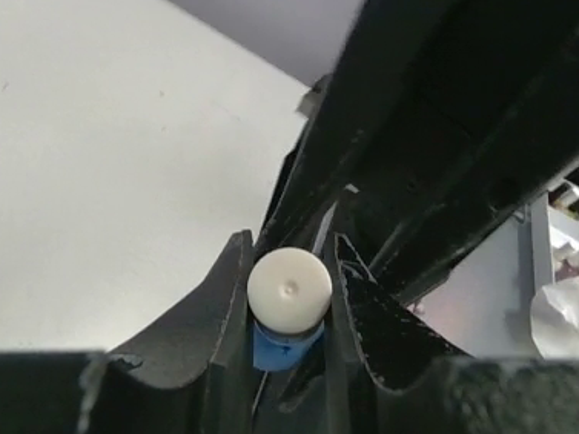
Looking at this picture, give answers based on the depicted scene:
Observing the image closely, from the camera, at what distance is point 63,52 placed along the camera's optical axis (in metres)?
0.69

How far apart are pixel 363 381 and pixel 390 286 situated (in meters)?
0.10

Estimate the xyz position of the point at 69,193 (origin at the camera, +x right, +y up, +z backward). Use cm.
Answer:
(-21.9, 2.4, -60.3)

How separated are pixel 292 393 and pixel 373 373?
0.333 ft

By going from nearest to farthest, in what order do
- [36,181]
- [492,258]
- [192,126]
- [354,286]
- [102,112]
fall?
[354,286] → [36,181] → [102,112] → [192,126] → [492,258]

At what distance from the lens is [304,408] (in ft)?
1.95

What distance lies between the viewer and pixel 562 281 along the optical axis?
79.0 centimetres

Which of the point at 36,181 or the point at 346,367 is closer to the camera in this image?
the point at 346,367

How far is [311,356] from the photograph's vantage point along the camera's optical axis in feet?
0.52

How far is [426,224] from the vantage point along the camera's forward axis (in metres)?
0.16

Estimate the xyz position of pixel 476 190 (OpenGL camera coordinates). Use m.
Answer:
(0.049, 0.007, -0.155)

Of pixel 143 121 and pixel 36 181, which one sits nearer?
pixel 36 181

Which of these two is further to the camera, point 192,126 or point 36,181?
point 192,126

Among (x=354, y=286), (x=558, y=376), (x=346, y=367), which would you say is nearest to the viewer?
(x=558, y=376)

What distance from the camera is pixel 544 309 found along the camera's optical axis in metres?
0.78

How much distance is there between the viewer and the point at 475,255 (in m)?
0.83

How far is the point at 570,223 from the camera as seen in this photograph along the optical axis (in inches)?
35.44

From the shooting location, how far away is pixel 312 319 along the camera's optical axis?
121mm

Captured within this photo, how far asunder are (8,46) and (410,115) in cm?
62.1

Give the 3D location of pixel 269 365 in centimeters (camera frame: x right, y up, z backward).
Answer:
(-0.5, -3.5, -14.5)

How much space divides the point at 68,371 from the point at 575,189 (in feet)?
3.23

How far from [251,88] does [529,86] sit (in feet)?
2.23
